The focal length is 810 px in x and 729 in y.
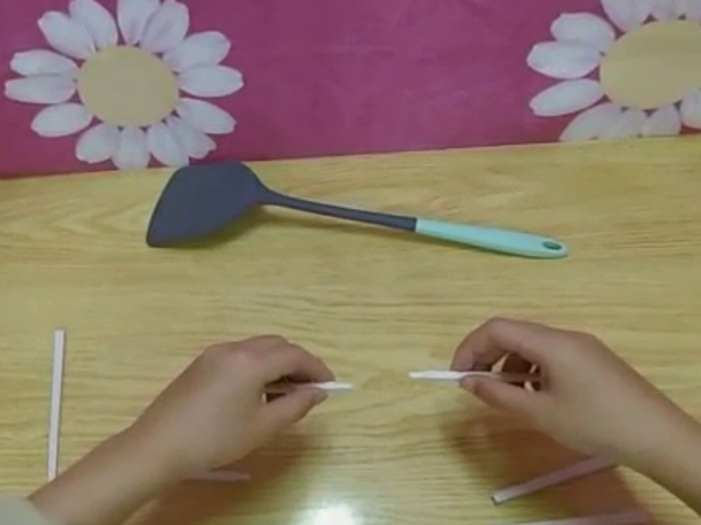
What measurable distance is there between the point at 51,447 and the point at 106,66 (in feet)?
1.05

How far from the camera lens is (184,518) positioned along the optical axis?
1.588 ft

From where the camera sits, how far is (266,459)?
51.6cm

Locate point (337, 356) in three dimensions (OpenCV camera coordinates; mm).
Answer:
(-10, 72, 567)

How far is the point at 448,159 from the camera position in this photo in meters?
0.69

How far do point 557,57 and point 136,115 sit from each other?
32.6 cm

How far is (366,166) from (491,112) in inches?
4.22

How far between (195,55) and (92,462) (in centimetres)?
35.5

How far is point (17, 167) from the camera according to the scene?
659 millimetres

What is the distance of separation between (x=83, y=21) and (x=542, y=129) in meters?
0.38

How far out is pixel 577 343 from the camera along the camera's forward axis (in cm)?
44.4

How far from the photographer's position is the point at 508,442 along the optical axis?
53.4cm

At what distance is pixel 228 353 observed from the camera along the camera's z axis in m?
0.42

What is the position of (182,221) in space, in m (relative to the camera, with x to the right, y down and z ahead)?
(-0.134, -0.036, 0.638)

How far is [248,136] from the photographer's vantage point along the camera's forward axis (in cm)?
66.8

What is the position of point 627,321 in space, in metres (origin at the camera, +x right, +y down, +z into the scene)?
(0.180, 0.043, 0.595)

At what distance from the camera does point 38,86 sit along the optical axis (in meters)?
0.60
